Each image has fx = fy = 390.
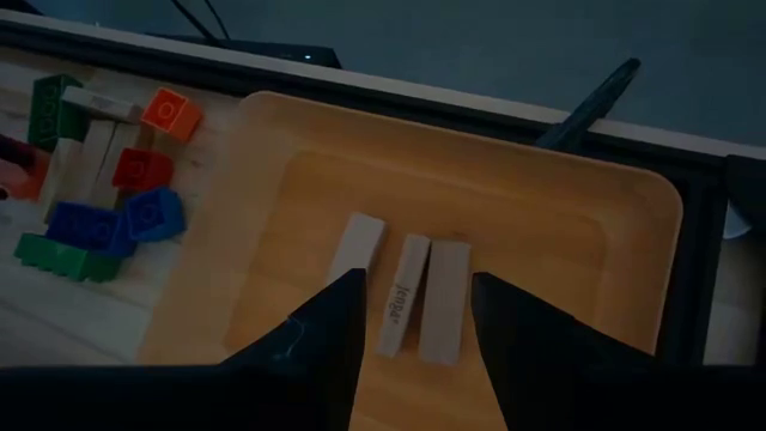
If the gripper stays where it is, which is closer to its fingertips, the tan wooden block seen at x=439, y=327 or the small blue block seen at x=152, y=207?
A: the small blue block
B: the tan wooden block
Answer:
B
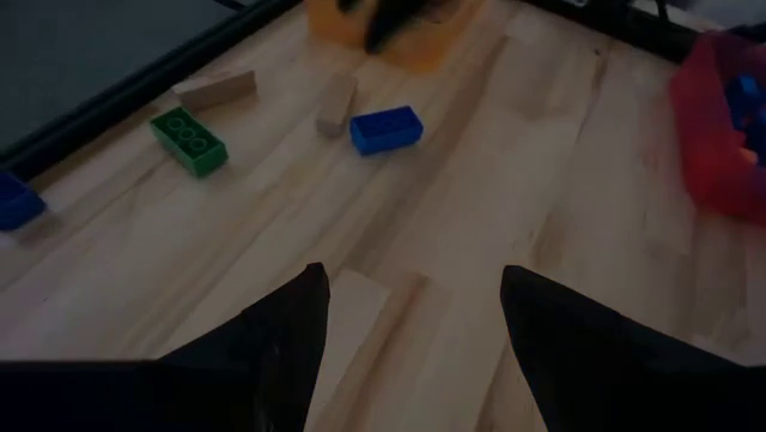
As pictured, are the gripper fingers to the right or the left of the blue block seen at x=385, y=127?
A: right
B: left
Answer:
A
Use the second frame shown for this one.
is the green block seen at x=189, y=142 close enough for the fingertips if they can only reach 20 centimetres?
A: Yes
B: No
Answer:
B
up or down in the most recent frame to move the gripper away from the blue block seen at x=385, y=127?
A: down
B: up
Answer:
A
